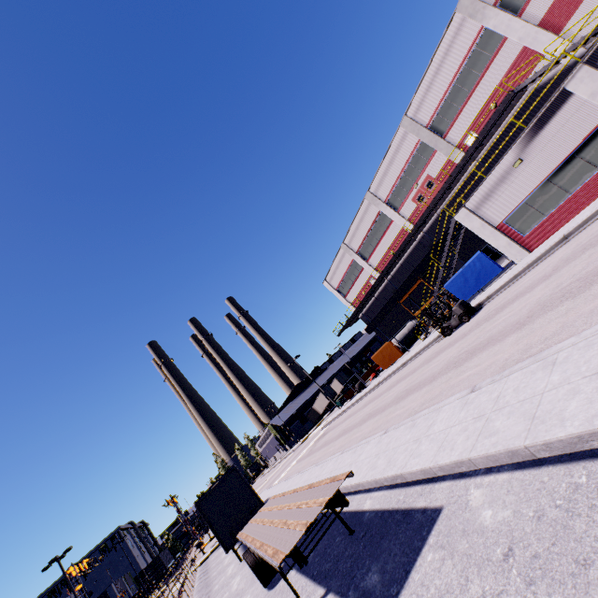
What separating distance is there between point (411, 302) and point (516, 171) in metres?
20.7

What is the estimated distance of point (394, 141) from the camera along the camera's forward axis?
94.9 feet

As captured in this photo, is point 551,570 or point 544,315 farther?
point 544,315

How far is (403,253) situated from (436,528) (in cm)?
3130

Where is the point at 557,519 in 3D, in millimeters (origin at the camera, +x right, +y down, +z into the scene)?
(3250, 2768, 3762)

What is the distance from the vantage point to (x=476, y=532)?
4.66 meters

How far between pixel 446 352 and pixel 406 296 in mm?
18745

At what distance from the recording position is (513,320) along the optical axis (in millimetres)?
11055

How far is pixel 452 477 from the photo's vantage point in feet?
21.1

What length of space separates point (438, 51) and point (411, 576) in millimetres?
31472

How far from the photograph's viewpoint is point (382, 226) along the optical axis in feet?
113

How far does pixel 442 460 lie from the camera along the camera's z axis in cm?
627

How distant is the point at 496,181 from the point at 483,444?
18.0 meters

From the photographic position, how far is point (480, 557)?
423 cm

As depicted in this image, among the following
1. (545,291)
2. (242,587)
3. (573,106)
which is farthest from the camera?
(573,106)

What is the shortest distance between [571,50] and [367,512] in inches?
1010

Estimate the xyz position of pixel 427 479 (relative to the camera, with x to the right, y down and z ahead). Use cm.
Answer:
(311, 438, 725)

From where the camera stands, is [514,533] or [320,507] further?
[320,507]

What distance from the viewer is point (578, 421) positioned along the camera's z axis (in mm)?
4031

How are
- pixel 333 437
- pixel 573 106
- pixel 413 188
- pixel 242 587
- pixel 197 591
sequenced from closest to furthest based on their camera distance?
pixel 242 587 → pixel 573 106 → pixel 197 591 → pixel 333 437 → pixel 413 188

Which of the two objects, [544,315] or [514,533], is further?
[544,315]

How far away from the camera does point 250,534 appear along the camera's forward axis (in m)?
10.2

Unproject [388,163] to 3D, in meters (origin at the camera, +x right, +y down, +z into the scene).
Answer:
(9.07, -13.81, 30.38)
